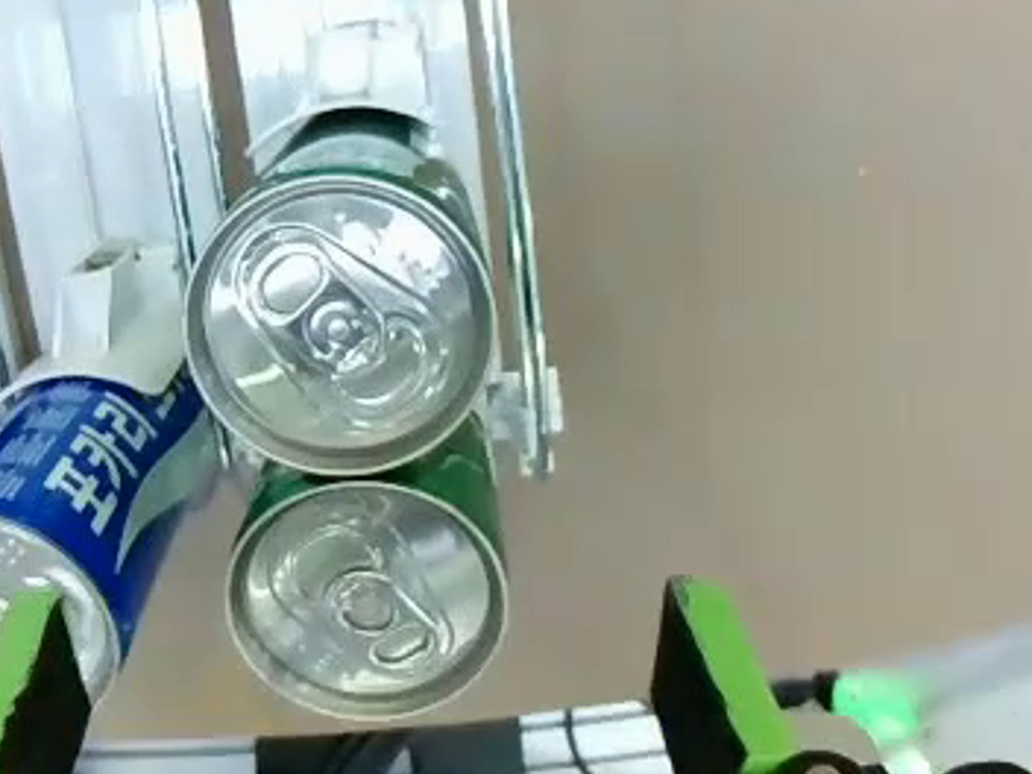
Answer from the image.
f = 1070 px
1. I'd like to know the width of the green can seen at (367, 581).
5.0 cm
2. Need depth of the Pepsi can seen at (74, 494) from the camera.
20.2 cm
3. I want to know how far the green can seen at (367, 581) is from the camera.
18.3 cm
